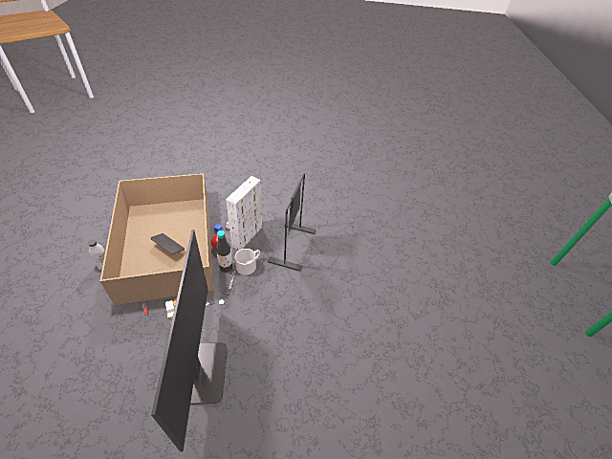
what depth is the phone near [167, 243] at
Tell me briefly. 1.67 m from the camera.
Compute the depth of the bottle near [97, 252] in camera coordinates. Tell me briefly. 1.52 m from the camera.
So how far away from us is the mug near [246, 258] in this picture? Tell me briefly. The camera is 1.68 m from the mug near [246, 258].
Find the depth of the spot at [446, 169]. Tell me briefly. The depth is 2.29 m.
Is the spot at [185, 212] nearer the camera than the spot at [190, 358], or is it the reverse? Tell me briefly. The spot at [190, 358] is closest.
